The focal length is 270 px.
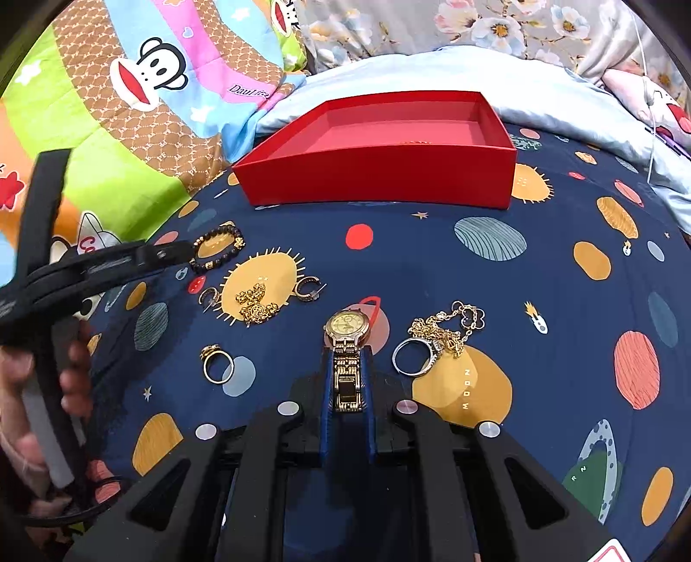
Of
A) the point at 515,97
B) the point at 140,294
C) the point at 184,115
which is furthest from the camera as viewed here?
the point at 184,115

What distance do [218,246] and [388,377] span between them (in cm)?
20.3

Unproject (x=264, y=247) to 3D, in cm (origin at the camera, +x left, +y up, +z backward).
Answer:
(6.6, 3.6, -20.6)

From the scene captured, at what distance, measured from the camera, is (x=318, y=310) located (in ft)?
0.51

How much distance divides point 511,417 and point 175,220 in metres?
0.41

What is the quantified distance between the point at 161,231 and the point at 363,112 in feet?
1.13

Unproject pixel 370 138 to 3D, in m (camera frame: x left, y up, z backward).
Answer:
(-0.030, 0.196, -0.304)

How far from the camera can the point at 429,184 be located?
0.571 ft

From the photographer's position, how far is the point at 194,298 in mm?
189

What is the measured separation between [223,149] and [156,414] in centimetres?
43.9

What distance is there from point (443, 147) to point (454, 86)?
1.220 ft

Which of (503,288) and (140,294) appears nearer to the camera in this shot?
(503,288)

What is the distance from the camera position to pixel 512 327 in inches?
4.62

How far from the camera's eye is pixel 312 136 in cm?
33.2

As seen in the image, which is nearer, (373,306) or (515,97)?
(373,306)

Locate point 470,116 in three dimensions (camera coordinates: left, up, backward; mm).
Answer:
(-176, 249, -292)

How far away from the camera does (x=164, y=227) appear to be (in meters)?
0.31

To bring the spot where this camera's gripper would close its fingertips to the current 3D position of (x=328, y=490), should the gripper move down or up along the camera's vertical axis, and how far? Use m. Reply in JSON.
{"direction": "down", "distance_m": 0.049}

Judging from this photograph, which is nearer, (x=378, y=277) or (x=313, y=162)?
(x=378, y=277)

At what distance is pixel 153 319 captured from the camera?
187 millimetres

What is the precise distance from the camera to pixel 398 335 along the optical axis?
5.22 inches

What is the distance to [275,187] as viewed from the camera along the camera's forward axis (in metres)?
0.22

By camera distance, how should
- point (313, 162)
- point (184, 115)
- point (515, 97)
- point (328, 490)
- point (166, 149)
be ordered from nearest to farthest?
1. point (328, 490)
2. point (313, 162)
3. point (515, 97)
4. point (166, 149)
5. point (184, 115)

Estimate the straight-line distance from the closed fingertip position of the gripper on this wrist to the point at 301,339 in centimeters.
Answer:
3.2

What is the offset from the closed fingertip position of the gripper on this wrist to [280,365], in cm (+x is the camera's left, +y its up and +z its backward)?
(3.7, -0.3, -0.8)

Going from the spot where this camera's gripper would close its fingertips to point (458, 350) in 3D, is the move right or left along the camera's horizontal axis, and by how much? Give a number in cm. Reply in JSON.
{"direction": "right", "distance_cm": 5.2}

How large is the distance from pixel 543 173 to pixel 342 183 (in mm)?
199
